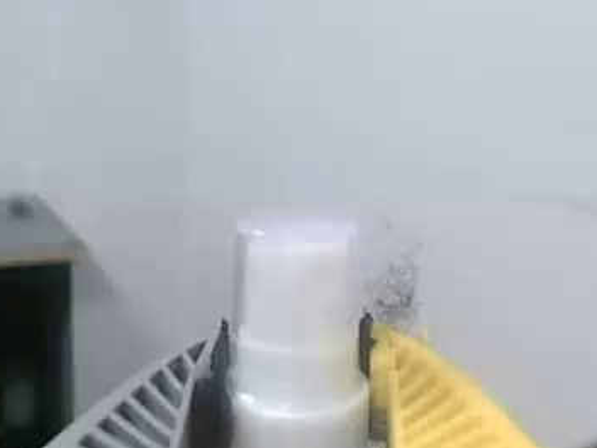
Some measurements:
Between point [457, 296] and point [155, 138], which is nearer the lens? point [457, 296]
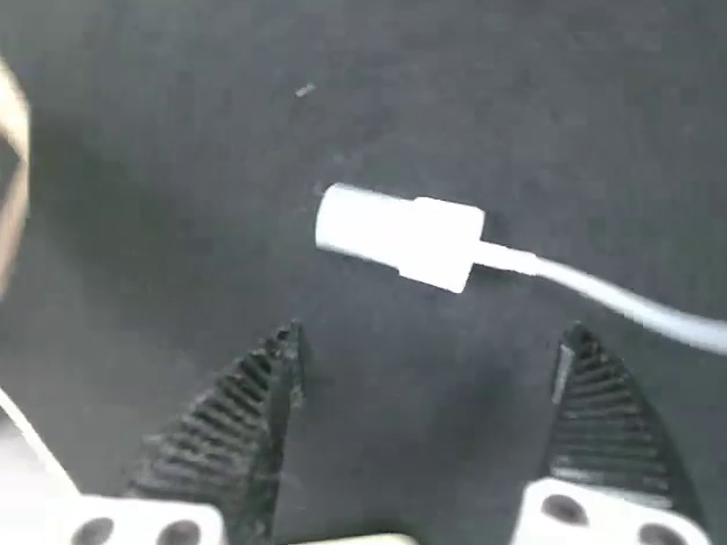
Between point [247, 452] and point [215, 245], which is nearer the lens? point [247, 452]
